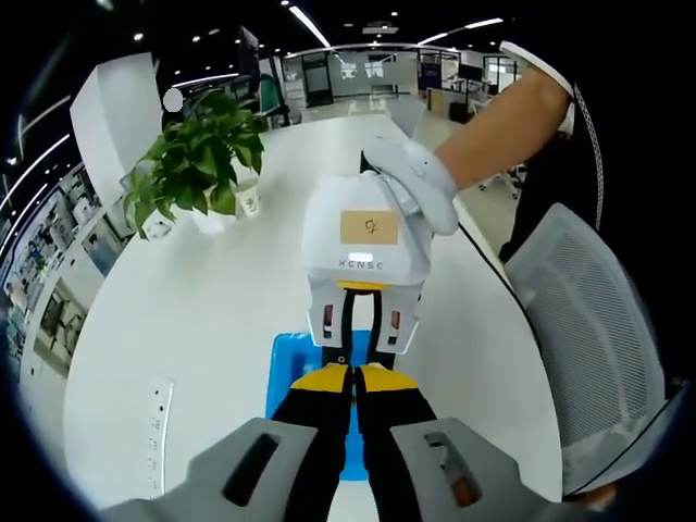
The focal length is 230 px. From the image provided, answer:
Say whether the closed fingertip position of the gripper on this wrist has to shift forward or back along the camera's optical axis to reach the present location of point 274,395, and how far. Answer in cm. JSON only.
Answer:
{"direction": "forward", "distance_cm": 9.7}

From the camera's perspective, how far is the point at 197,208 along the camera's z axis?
384mm

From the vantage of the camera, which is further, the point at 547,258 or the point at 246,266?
the point at 246,266

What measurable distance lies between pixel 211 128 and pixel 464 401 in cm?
63.7

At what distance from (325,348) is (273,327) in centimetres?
18.3

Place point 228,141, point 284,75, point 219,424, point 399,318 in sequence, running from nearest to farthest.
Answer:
point 399,318 < point 219,424 < point 228,141 < point 284,75

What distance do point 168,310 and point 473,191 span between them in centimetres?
237.5

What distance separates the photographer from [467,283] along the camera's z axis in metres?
0.343

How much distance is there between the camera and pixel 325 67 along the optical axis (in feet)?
13.661

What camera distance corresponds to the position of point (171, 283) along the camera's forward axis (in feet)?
1.347

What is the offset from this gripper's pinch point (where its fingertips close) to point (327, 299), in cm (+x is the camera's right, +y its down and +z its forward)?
(-2.2, -3.1, 5.4)

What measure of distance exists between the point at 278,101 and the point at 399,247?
1744 mm

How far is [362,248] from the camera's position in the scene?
10.0 centimetres

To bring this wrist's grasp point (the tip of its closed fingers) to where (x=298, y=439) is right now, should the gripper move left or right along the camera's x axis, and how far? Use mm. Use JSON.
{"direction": "left", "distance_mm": 19}

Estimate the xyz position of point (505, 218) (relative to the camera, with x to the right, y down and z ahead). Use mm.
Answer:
(1323, -388, 1650)

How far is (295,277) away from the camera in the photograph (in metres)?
0.389

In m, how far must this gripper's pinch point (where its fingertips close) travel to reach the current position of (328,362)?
0.062

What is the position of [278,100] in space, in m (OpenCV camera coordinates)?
(-0.525, -1.159, 1.282)

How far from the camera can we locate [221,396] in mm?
245

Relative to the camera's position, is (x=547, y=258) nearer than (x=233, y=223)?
Yes

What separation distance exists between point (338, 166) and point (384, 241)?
0.682 m

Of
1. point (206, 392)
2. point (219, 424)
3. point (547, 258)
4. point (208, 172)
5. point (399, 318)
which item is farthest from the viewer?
point (208, 172)

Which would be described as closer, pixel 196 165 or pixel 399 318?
pixel 399 318

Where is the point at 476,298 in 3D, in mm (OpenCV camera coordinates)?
(195, 56, 320)

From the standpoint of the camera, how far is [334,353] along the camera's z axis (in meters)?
0.170

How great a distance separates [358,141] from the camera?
892 millimetres

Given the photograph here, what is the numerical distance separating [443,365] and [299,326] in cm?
20.8
